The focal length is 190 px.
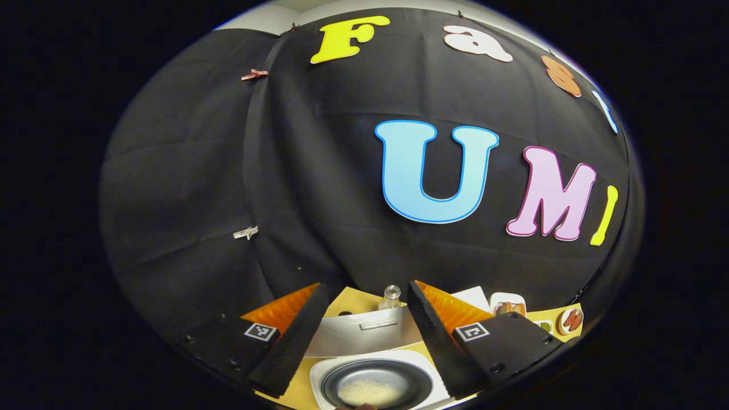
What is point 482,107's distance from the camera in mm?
336

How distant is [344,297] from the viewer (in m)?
0.571

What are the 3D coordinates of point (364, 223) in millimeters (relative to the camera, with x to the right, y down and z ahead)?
(-3, 50, 536)

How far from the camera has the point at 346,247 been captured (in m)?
0.570

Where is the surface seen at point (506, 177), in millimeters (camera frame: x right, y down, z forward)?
(375, -94, 369)

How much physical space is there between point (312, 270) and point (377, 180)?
476 millimetres

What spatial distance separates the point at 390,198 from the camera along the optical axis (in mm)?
492

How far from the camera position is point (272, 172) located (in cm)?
57.5

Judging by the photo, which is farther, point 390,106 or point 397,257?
point 397,257

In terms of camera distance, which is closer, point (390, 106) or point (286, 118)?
point (390, 106)

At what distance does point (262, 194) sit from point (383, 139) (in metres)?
0.471

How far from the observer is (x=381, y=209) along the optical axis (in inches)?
20.21

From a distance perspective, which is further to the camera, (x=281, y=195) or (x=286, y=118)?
(x=281, y=195)

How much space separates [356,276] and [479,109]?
0.700 metres

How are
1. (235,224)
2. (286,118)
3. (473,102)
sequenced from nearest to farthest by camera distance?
1. (473,102)
2. (286,118)
3. (235,224)

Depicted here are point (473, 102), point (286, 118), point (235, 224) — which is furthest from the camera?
point (235, 224)

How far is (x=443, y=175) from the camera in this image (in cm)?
43.3

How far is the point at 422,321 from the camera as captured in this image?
101mm

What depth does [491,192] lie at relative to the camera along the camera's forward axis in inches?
15.67

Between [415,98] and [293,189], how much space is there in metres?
0.496

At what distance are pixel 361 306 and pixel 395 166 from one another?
1.693 ft

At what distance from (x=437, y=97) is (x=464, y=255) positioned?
1.678 ft

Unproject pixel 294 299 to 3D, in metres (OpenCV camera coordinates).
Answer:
(-0.055, 0.080, 0.116)
